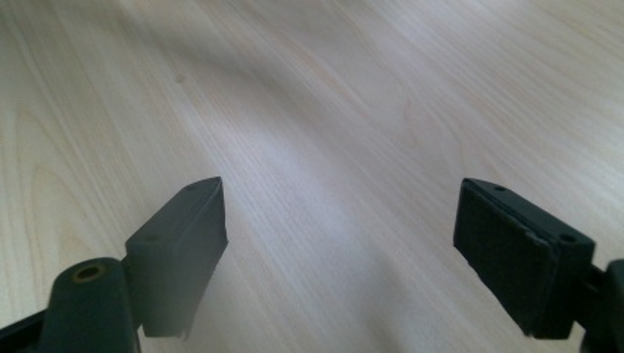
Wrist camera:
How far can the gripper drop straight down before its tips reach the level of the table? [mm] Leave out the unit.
37
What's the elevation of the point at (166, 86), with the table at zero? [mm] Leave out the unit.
0
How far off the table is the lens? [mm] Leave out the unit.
139
